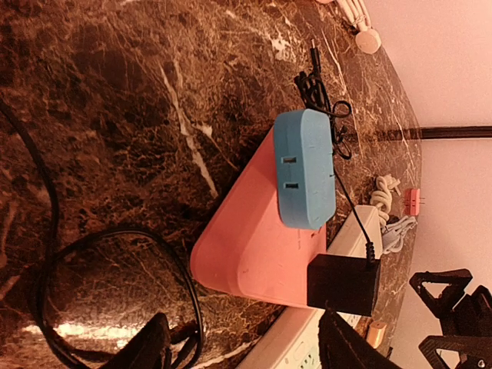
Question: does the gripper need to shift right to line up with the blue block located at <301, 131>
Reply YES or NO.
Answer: YES

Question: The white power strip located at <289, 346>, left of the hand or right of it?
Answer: Right

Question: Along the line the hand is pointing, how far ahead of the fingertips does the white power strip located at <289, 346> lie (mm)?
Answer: ~49 millimeters

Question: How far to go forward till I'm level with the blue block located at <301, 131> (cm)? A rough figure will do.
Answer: ~6 centimeters

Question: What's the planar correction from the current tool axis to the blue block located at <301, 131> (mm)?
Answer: Right by 27 millimeters, up by 61 millimeters

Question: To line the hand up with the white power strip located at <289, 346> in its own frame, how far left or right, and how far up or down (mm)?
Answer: Right by 36 millimeters, down by 100 millimeters

